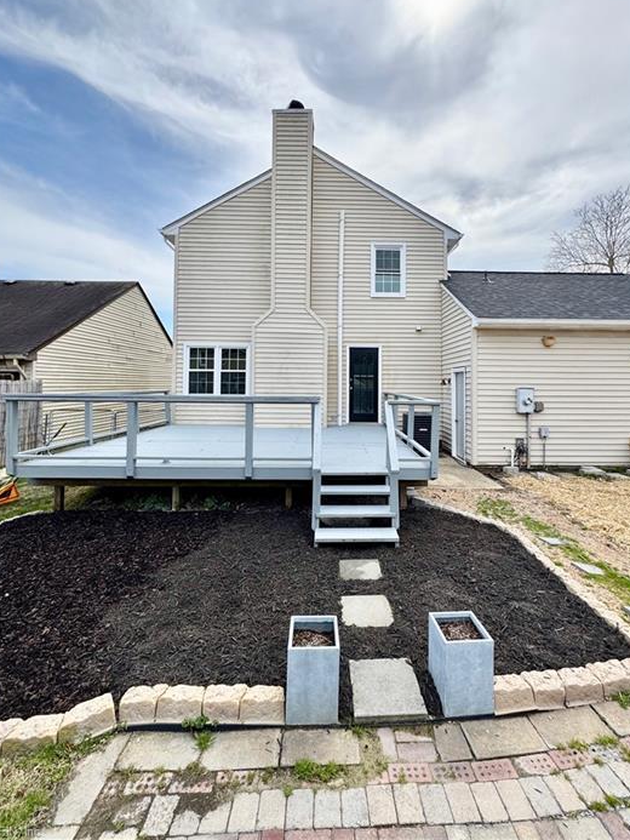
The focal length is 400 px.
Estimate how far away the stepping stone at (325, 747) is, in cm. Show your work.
Edge pixels: (281, 747), (359, 746)
Physical span ≈ 38.9 cm
Span in pixels = √((359 − 281)² + (747 − 746)²) = 78 px
Depth = focal length × physical span ÷ span in pixels = 400 × 38.9 ÷ 78 = 199.5 cm
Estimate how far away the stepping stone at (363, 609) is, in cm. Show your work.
Edge pixels: (341, 611), (392, 611)
Physical span ≈ 39.2 cm
Span in pixels = 392 − 341 = 51 px
Depth = focal length × physical span ÷ span in pixels = 400 × 39.2 ÷ 51 = 307.5 cm
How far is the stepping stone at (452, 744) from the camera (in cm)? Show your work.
Edge pixels: (444, 722), (457, 761)
Physical span ≈ 20.8 cm
Span in pixels = √((457 − 444)² + (761 − 722)²) = 41 px
Depth = focal length × physical span ÷ span in pixels = 400 × 20.8 ÷ 41 = 202.9 cm
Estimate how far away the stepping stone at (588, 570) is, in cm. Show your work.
Edge pixels: (572, 565), (604, 572)
Physical span ≈ 31.4 cm
Span in pixels = √((604 − 572)² + (572 − 565)²) = 33 px
Depth = focal length × physical span ÷ span in pixels = 400 × 31.4 ÷ 33 = 380.6 cm
